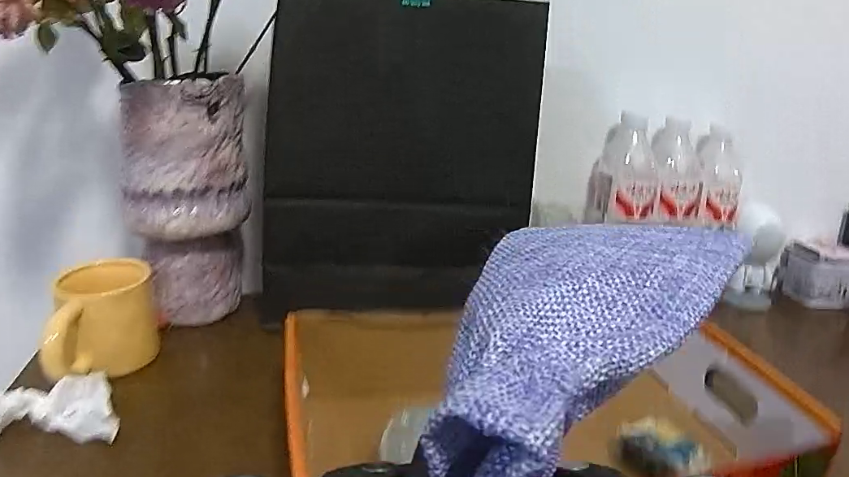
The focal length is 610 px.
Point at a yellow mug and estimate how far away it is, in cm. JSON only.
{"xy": [101, 319], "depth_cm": 42.8}
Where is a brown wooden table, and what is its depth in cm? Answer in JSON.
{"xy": [185, 396], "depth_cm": 44.2}
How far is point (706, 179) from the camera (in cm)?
69.4
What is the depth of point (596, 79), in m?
0.67
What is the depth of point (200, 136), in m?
0.49
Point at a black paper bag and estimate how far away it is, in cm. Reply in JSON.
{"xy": [403, 153], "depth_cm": 54.5}
